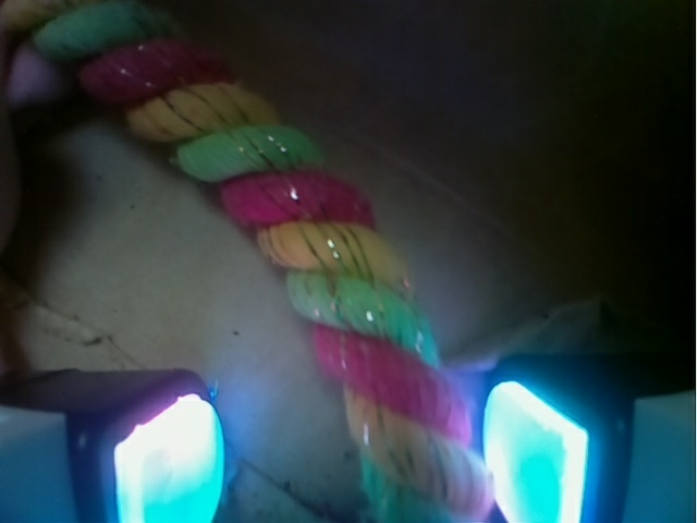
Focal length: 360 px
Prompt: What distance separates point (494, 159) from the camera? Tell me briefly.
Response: The camera is separated from point (494, 159) by 3.1 inches.

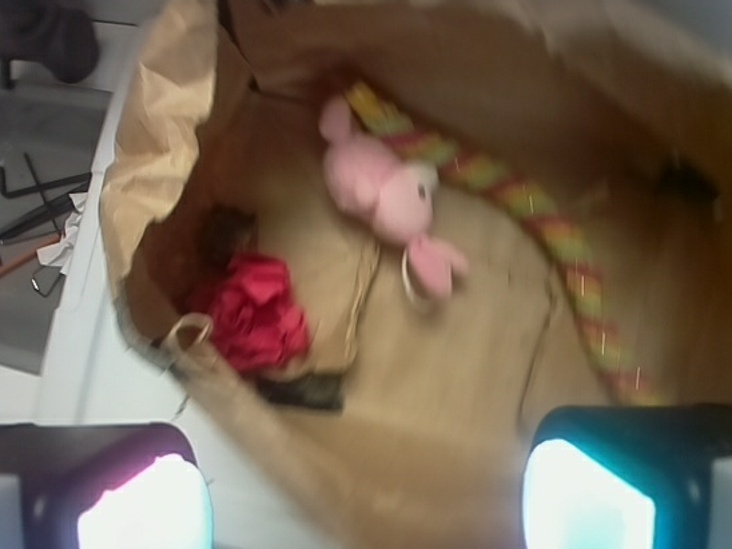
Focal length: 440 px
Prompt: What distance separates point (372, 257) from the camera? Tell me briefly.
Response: The camera is separated from point (372, 257) by 10.5 inches.

